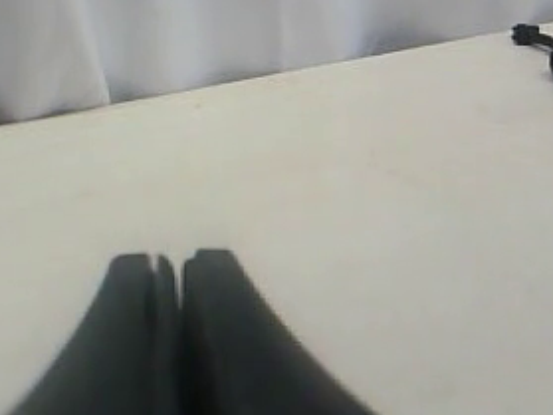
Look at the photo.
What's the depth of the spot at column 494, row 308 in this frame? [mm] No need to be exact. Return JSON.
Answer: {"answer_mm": 468}
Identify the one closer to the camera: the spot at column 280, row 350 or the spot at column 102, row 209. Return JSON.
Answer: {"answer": "spot at column 280, row 350"}
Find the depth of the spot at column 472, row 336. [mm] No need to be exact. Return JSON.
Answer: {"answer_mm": 452}
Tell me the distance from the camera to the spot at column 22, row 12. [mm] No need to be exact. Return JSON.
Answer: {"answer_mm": 632}
